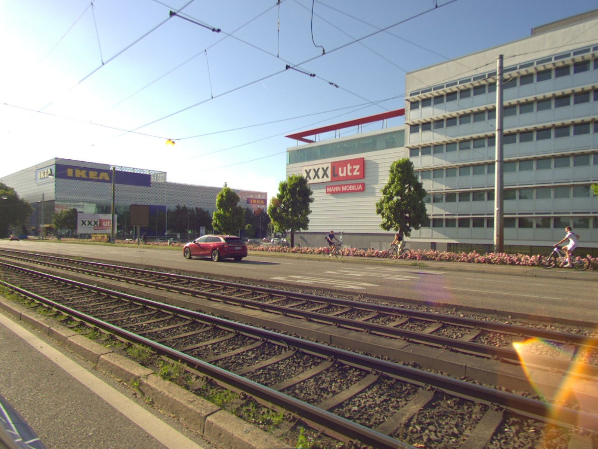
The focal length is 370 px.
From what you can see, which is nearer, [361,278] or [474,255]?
[361,278]

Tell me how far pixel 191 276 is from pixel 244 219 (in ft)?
98.8

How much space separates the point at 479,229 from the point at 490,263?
1240 inches

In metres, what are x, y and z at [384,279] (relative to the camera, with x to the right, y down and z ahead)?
(3.25, 2.04, 14.26)

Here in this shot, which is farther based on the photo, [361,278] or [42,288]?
[361,278]

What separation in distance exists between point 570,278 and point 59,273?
1994 centimetres

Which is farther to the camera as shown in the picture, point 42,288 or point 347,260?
point 347,260

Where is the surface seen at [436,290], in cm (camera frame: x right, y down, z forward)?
(413, 193, 1125)

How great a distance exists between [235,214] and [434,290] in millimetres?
34260

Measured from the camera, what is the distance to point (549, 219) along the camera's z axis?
43.5 metres

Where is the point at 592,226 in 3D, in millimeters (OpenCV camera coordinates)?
(32067, 168, 40888)

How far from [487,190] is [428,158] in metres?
9.58

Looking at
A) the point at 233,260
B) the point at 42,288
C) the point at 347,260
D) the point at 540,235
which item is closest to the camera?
the point at 42,288

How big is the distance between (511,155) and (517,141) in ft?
5.71

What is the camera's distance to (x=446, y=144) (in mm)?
52007

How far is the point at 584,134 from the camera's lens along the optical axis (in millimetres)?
41439

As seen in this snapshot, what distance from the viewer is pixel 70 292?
10.7 metres

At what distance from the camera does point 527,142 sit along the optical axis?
149ft

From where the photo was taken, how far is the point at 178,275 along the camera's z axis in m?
14.7

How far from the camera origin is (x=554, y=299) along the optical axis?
9.65 meters

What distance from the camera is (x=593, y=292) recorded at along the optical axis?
11.1 m

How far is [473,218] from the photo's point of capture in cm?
4801

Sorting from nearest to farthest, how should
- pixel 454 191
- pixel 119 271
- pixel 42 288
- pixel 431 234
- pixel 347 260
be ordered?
pixel 42 288
pixel 119 271
pixel 347 260
pixel 454 191
pixel 431 234
